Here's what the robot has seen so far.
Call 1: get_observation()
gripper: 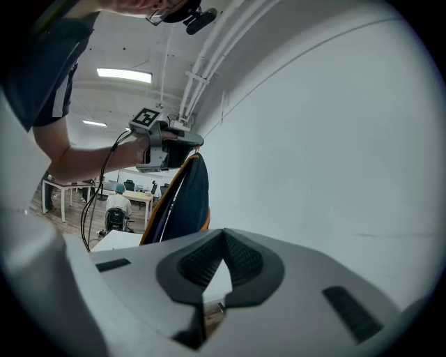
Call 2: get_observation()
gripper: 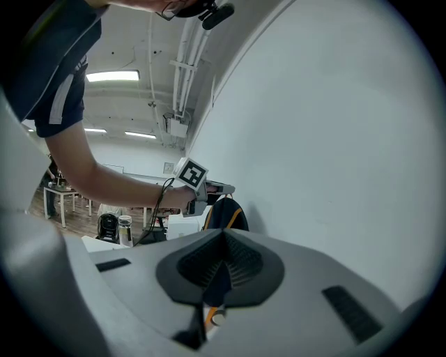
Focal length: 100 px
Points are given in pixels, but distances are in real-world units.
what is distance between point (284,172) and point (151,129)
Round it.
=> Taking depth into account, point (284,172) and point (151,129) are 451 cm apart.
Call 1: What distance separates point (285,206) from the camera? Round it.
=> Relative to the camera, point (285,206) sits at a depth of 46 cm.
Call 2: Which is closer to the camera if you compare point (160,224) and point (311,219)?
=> Of point (311,219) and point (160,224), the one nearer the lens is point (311,219).
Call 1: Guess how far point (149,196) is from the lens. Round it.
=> The camera is separated from point (149,196) by 225 cm.
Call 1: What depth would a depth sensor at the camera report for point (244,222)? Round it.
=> From the lens, point (244,222) is about 67 cm away.
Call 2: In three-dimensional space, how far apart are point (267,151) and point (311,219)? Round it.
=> Point (267,151) and point (311,219) sit about 22 cm from each other.
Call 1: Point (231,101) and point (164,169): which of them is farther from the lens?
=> Depth comparison of point (231,101) and point (164,169): the farther is point (231,101).
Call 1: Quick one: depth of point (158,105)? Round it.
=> The range from the camera to point (158,105) is 180 cm.
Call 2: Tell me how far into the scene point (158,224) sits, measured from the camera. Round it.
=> Looking through the camera, point (158,224) is about 155 cm away.
